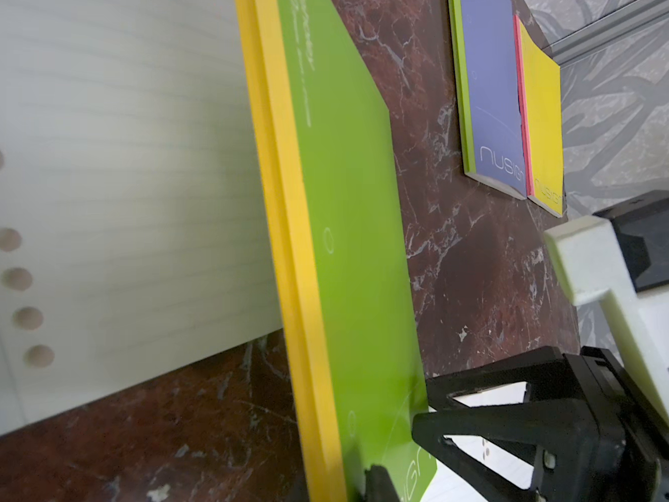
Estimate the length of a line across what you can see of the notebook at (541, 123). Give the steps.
Physical span ≈ 20.9 cm
Edges: (536, 45), (548, 210)
Span in pixels = √((548 − 536)² + (210 − 45)²) = 165 px
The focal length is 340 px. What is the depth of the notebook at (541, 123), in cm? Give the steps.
Distance = focal length × physical span ÷ span in pixels = 340 × 20.9 ÷ 165 = 43.1 cm
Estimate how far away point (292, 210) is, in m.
0.066
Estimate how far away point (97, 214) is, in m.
0.098
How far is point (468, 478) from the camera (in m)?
0.173
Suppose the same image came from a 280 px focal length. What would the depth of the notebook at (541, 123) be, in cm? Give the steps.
Distance = focal length × physical span ÷ span in pixels = 280 × 20.9 ÷ 165 = 35.5 cm
